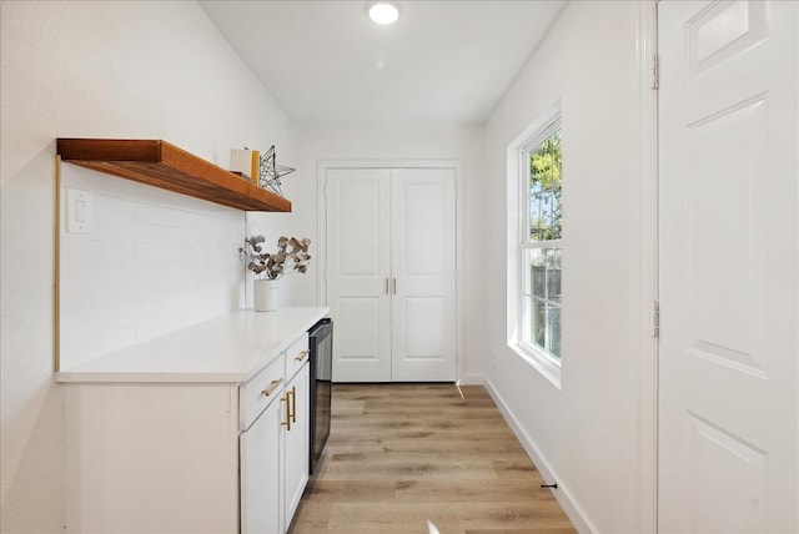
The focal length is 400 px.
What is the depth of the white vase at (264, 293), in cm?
231.4
